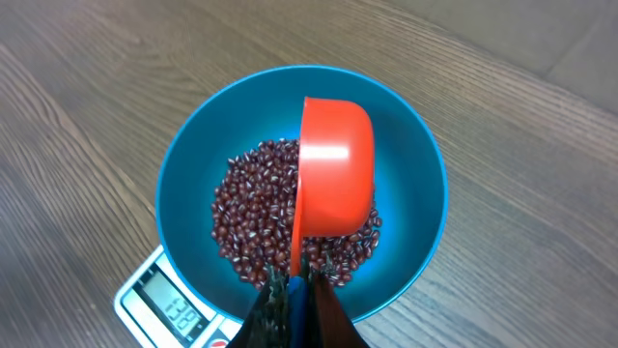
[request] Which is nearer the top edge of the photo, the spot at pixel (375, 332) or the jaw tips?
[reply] the jaw tips
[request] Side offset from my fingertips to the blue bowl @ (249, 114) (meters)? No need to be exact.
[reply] left: 0.04 m
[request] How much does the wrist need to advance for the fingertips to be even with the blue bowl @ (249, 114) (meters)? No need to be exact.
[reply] 0.16 m
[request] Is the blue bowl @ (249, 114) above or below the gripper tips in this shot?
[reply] above
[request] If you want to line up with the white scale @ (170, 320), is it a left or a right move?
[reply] left
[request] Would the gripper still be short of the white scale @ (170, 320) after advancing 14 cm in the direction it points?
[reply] no
